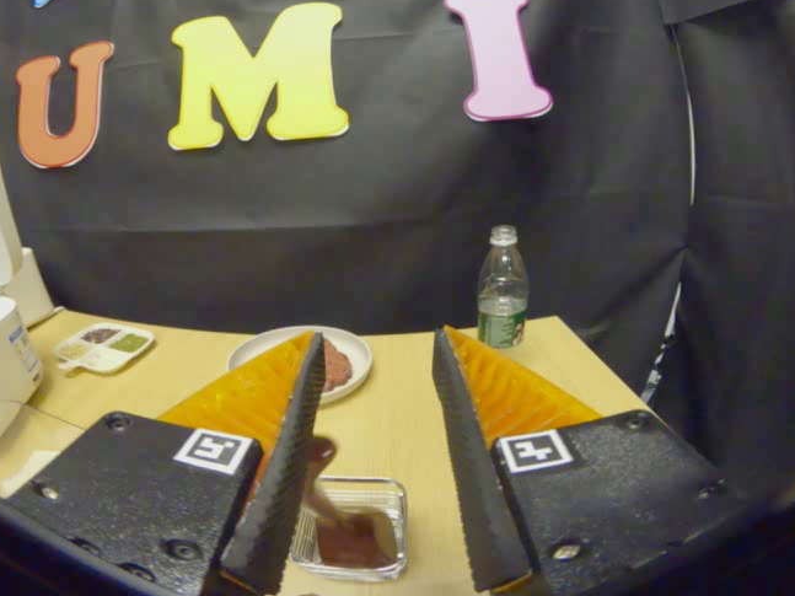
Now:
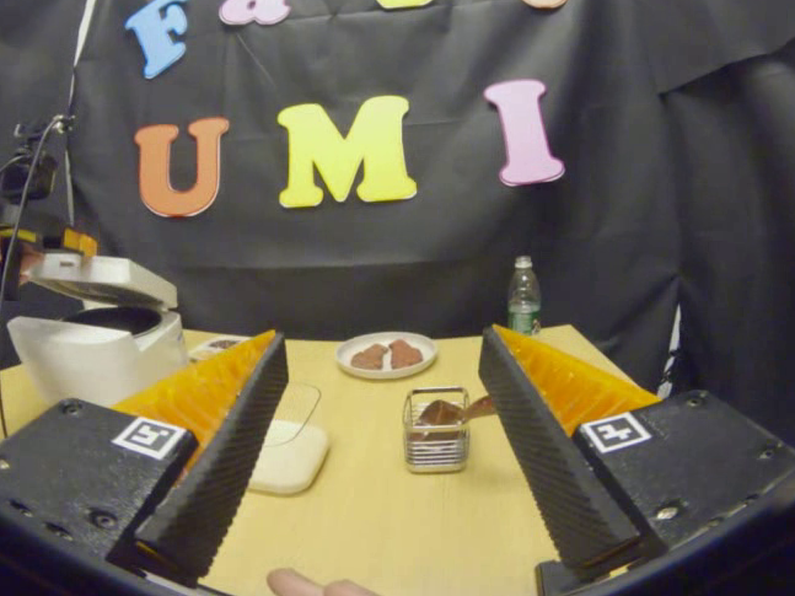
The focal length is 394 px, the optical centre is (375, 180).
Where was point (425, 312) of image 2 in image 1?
[361, 293]
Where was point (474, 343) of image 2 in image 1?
[424, 341]
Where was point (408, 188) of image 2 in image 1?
[337, 121]
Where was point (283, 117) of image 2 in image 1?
[178, 34]
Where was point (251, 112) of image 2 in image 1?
[141, 31]
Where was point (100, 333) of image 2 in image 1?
out of view
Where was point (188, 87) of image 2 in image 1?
[76, 10]
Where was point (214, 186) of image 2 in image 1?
[94, 125]
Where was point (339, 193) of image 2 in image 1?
[244, 129]
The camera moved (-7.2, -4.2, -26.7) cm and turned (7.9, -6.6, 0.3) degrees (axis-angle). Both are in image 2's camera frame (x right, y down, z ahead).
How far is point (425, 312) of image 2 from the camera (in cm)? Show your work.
Match in image 1: (361, 293)
Lens distortion: too large to triangulate
Depth ~ 95.4 cm
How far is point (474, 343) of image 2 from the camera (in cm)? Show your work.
Match in image 1: (424, 341)
Lens distortion: too large to triangulate
Depth ~ 77.5 cm
